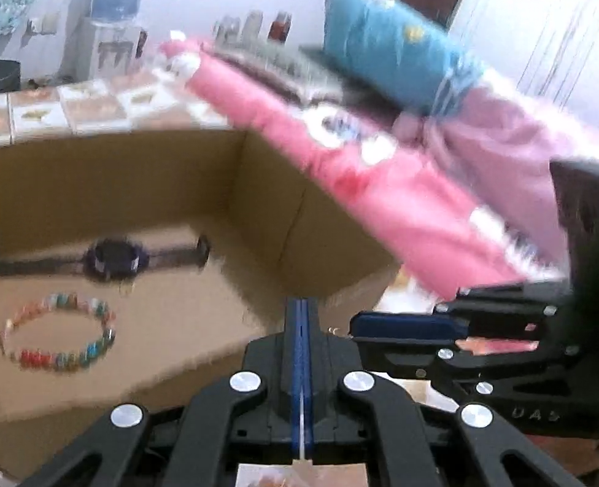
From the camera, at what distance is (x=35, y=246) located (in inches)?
11.50

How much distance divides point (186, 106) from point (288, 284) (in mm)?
380

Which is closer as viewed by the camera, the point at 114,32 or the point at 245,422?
the point at 245,422

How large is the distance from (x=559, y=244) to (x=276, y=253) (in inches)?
20.87

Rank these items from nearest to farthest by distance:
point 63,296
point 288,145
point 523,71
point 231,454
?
point 231,454, point 63,296, point 288,145, point 523,71

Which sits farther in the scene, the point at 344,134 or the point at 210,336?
the point at 344,134

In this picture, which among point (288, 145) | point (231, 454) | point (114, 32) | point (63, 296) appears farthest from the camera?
point (114, 32)

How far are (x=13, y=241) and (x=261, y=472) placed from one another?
0.28 m

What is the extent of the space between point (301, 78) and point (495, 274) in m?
0.52

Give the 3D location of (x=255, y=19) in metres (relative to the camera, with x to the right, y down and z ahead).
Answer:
(-0.179, -0.894, 1.320)

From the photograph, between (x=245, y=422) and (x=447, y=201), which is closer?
(x=245, y=422)

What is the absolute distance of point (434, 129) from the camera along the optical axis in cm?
76.6

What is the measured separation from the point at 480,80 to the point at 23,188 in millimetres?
824

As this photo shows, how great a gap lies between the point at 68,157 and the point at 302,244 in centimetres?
22.7

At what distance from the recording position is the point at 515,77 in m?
2.13

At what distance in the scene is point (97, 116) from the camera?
0.51 metres

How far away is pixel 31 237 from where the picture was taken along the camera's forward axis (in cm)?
28.4

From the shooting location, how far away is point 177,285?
1.084ft

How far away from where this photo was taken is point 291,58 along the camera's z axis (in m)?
0.74

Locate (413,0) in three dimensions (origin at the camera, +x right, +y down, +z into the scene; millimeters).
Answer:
(894, -1871, 2397)

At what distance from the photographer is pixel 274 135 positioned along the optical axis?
1.919ft

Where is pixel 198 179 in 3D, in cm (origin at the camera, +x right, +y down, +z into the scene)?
(-10.6, -6.6, 38.0)

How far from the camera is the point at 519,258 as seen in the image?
1.818 feet
